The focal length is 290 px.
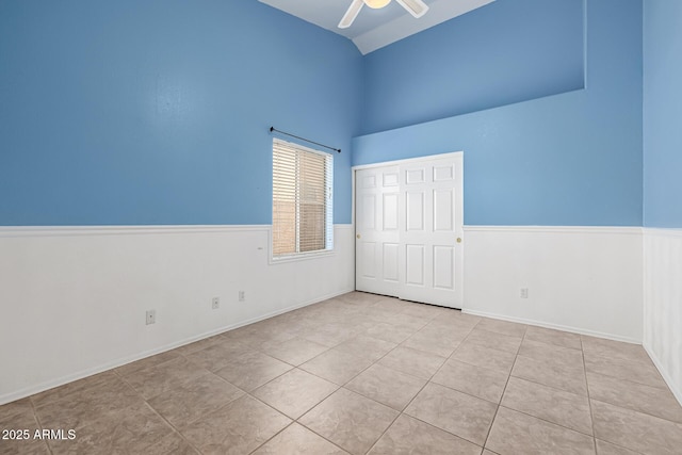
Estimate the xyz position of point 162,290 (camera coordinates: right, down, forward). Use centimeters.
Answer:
(-166, 59, 273)

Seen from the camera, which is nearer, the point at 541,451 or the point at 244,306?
the point at 541,451

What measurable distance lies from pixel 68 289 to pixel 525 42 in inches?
216

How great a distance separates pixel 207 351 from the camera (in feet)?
8.91

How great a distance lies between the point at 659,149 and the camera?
2.40 metres

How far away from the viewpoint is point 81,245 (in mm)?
2279

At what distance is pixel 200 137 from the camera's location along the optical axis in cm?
299

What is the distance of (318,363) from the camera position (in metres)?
2.46

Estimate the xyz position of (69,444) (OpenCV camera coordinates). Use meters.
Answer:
(-1.44, 1.15, 1.55)

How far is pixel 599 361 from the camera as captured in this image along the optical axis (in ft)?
8.23

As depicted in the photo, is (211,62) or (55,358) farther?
(211,62)

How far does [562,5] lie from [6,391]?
6.37 m

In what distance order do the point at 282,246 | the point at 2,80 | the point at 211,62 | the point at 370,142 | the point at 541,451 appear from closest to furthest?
the point at 541,451 → the point at 2,80 → the point at 211,62 → the point at 282,246 → the point at 370,142

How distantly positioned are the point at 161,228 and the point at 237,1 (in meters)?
2.68

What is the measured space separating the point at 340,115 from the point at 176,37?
2461 mm

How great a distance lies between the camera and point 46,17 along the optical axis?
212 cm

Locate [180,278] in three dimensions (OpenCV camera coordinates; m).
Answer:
(-1.56, 0.50, 2.85)

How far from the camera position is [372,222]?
4.84 m

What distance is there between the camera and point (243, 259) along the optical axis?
3.37 metres

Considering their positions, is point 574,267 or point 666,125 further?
point 574,267

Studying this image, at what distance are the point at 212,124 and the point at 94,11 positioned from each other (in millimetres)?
1159

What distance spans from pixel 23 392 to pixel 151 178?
177 centimetres

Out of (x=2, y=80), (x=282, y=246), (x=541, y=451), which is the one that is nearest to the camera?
(x=541, y=451)
